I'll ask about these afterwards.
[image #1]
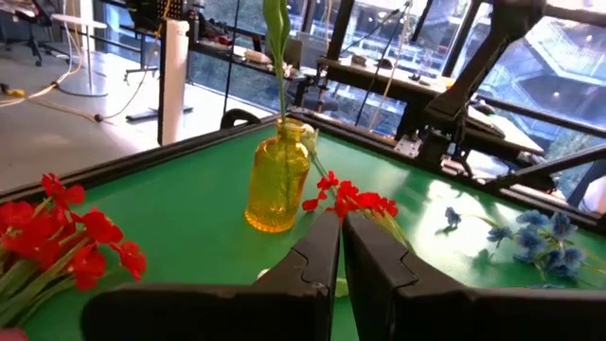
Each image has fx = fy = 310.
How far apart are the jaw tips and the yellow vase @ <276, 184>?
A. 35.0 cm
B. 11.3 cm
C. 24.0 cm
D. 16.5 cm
C.
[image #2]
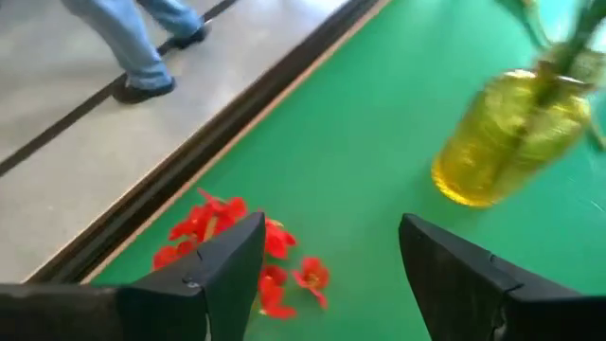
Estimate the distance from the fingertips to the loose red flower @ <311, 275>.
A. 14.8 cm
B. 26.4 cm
A.
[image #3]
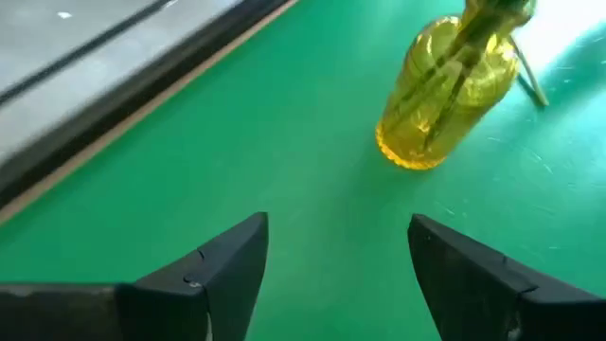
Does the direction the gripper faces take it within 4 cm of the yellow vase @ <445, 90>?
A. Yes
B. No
B.
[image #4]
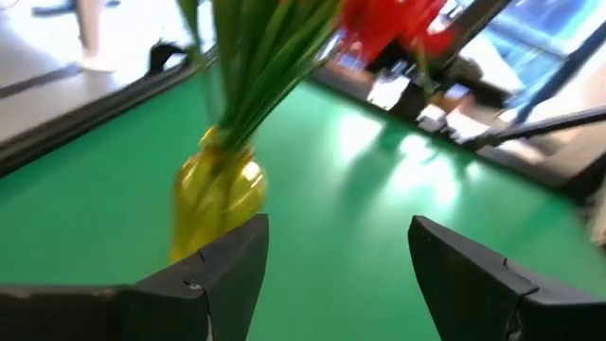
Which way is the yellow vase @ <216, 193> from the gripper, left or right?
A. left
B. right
A.
